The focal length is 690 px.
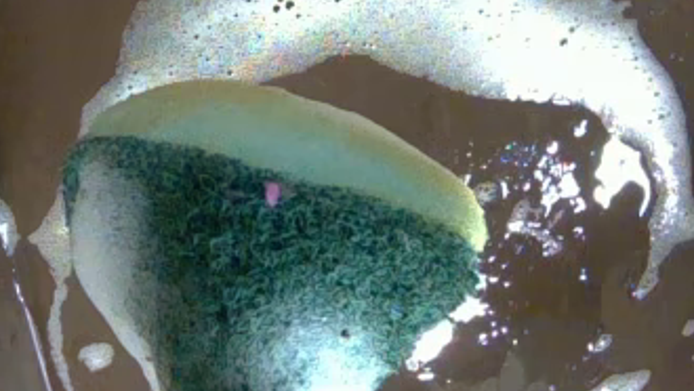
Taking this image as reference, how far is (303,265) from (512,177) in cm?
11.5

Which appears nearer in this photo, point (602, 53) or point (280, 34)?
point (280, 34)

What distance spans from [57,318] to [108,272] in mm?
88

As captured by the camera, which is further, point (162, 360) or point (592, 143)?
point (592, 143)

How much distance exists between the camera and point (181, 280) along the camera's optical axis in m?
0.075

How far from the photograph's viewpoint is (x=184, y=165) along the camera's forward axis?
0.243 feet

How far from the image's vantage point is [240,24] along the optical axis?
141 mm

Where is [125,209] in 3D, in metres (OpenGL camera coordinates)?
(-0.026, -0.002, -0.077)

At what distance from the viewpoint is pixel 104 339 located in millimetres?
162

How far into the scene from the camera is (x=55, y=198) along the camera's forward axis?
143mm

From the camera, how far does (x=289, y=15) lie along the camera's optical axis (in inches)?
5.67

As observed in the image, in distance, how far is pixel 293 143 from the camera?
0.257 ft

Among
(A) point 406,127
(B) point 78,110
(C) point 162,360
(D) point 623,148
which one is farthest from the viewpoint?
(D) point 623,148

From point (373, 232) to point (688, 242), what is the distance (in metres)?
0.162

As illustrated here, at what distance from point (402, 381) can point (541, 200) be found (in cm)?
6.3

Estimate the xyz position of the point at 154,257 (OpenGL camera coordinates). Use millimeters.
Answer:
(-22, -7, -76)

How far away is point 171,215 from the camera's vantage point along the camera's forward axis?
0.245ft

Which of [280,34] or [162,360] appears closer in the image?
[162,360]

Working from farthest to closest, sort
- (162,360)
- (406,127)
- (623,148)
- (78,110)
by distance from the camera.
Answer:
(623,148)
(406,127)
(78,110)
(162,360)

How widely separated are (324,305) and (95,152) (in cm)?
3.3

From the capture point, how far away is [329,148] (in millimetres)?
80

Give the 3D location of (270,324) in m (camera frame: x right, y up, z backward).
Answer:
(-0.009, -0.014, -0.075)

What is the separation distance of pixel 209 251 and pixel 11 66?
8.3cm
